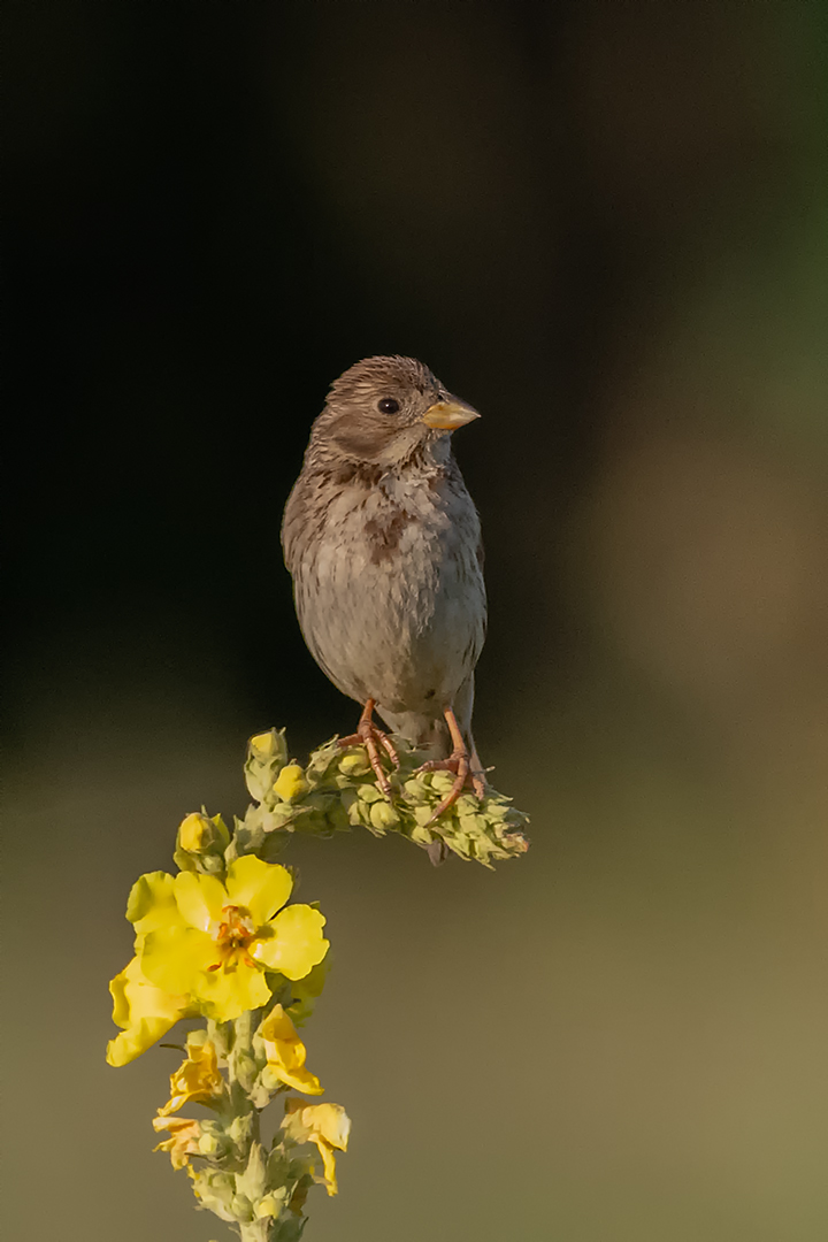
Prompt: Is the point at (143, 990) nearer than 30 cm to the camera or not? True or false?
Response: false

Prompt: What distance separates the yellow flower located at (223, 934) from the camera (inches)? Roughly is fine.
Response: 19 in

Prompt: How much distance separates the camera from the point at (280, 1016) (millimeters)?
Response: 481 mm

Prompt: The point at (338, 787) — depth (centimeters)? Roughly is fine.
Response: 52 cm

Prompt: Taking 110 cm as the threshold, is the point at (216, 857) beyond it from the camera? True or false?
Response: false

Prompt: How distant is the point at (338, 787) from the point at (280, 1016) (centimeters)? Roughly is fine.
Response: 7 cm

